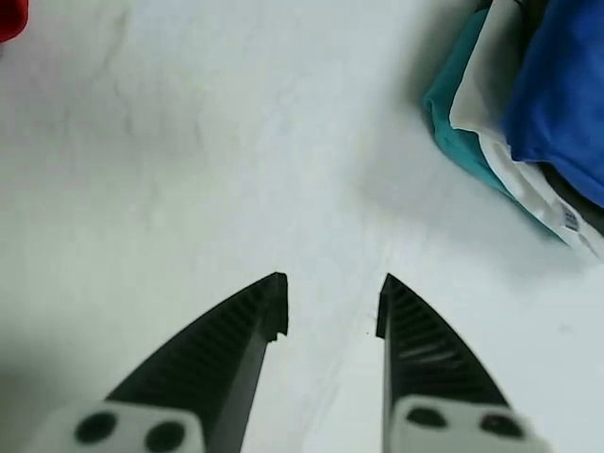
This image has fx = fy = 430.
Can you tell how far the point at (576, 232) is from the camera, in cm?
24.3 centimeters.

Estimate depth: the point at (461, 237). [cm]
27.3 centimeters.

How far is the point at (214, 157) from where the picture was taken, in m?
0.233 meters.

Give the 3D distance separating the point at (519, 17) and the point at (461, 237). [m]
0.129 meters.

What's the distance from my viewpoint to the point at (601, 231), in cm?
23.3 centimeters.

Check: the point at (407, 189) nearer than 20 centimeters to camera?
No.

